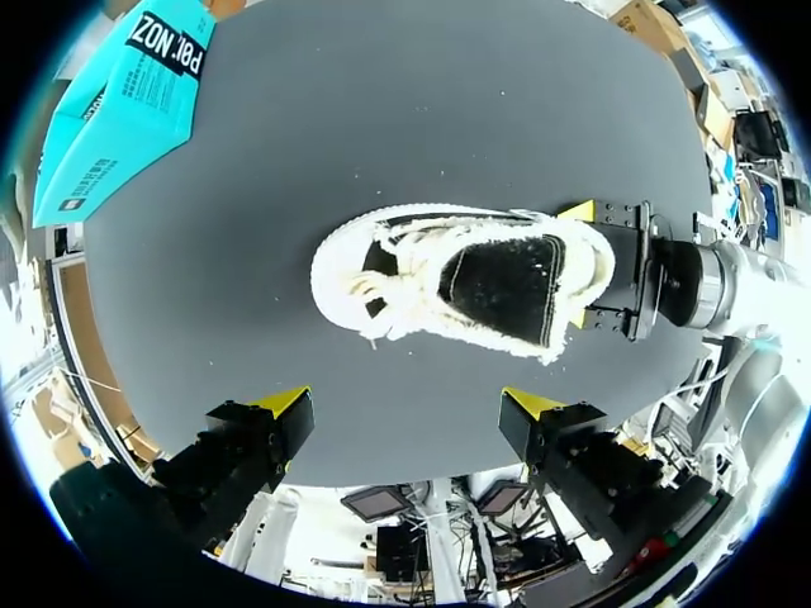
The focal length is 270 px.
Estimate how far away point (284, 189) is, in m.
0.210
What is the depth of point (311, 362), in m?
0.251
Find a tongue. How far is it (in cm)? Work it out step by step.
Position in the image: (499, 284)
Opposite edges: (491, 327), (507, 242)
Apparent size = √((507 - 491)² + (327 - 242)²) = 86 px
Physical size ≈ 4.7 cm
Depth = focal length × physical size / apparent size = 270 × 4.7 / 86 = 14.8 cm
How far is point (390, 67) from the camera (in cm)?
18.5
